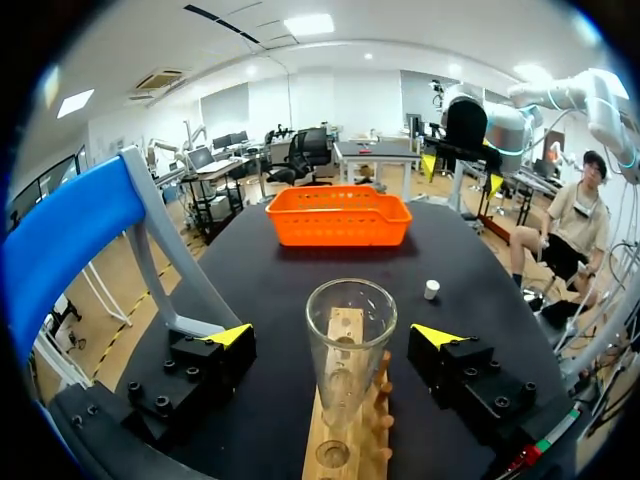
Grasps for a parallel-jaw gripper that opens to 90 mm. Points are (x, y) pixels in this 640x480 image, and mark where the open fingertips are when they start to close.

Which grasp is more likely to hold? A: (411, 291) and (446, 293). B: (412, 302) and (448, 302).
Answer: A

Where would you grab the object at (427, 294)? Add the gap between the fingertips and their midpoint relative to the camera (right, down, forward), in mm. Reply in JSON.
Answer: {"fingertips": [[418, 289], [441, 298]], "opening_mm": 42, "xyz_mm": [159, 70, 308]}

